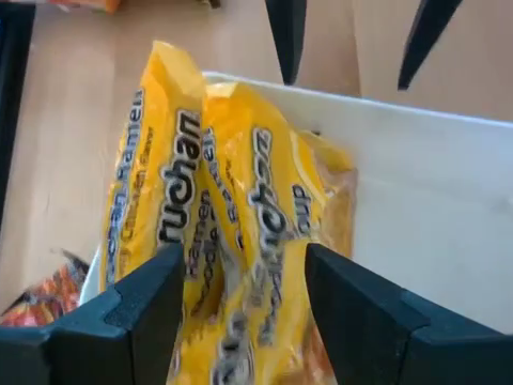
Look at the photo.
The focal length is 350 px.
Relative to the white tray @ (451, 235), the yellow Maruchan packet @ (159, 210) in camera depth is closer.
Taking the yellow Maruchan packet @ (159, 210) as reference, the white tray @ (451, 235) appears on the right side in the photo.
